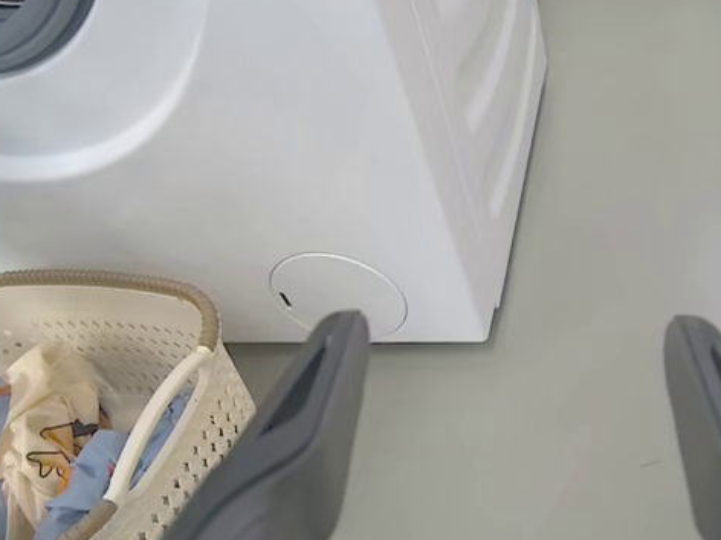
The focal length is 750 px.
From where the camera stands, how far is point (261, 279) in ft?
1.894

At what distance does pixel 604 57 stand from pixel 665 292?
0.374 metres

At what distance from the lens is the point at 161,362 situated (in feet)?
2.055

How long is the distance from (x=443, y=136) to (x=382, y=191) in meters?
0.054

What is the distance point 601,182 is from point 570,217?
5.3cm

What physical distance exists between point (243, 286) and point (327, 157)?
0.162 meters

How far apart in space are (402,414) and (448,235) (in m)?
0.159

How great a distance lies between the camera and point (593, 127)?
0.737m

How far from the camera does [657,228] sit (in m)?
0.611

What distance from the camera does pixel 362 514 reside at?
528mm

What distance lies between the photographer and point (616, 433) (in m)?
0.495

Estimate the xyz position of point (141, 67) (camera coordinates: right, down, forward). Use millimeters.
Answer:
(-132, -124, 477)

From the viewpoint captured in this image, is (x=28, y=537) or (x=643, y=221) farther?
(x=643, y=221)

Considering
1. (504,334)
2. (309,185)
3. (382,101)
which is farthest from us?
(504,334)

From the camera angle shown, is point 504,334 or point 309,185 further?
point 504,334

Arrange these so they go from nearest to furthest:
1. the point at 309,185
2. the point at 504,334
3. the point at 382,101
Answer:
the point at 382,101 → the point at 309,185 → the point at 504,334

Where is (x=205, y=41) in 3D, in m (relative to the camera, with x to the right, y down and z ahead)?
(-0.084, -0.126, 0.425)

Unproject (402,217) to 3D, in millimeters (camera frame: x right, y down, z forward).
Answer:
(28, -34, 486)

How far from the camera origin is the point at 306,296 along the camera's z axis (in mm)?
580

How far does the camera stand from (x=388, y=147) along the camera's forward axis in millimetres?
444

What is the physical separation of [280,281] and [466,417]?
169mm

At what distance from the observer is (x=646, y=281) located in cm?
57.5
